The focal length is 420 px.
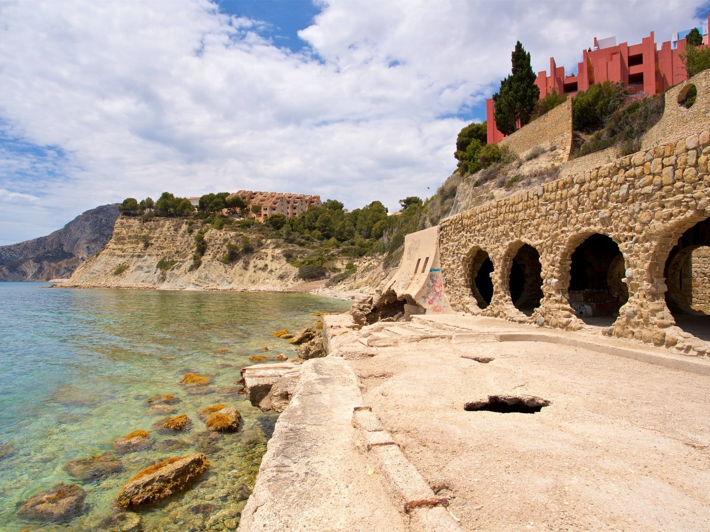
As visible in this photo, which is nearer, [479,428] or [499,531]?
[499,531]

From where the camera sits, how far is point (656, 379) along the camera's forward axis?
5870 millimetres

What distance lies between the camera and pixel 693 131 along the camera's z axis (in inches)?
822

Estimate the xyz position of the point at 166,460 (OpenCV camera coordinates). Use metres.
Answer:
(-2.79, 2.88, 6.02)

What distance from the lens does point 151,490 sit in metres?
5.13

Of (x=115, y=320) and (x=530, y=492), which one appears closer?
(x=530, y=492)

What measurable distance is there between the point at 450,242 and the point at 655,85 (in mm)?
28490

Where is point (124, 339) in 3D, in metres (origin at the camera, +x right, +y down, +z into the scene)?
(-9.92, 3.18, 17.35)

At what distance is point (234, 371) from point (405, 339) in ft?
17.2

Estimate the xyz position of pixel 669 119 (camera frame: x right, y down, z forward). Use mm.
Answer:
(16041, -7526, 22690)

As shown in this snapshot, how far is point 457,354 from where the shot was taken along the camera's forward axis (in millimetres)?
7569

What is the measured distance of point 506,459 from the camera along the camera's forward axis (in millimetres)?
3445

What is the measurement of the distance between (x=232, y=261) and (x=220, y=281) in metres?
4.05

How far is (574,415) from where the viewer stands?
14.7ft

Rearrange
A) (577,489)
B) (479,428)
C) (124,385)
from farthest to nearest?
(124,385), (479,428), (577,489)

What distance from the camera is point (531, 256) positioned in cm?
1518

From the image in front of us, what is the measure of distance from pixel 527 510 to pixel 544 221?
909 cm

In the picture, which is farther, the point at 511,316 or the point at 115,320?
the point at 115,320

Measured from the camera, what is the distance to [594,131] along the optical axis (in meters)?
30.1

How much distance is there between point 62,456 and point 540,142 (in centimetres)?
3203

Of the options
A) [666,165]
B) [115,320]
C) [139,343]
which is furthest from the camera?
[115,320]

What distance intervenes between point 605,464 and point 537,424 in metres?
0.92

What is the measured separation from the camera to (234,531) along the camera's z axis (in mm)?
4584
